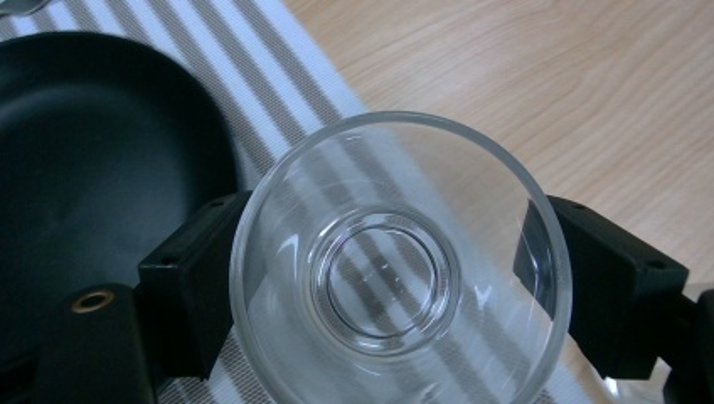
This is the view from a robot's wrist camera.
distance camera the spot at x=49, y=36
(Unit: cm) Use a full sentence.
The spot at x=49, y=36 has a depth from the camera of 20.1cm.
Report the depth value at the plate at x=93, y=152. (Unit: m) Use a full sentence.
The depth of the plate at x=93, y=152 is 0.205m.
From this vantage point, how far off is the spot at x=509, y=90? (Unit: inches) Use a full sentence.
From where the picture was taken, the spot at x=509, y=90 is about 8.4in away.
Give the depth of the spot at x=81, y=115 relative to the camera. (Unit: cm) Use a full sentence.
The distance between the lens and the spot at x=81, y=115 is 20.9cm.
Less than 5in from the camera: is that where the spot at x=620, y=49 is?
no
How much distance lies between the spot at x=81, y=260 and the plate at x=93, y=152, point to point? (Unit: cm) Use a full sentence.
Between the spot at x=81, y=260 and the plate at x=93, y=152, the distance is 6.0cm.
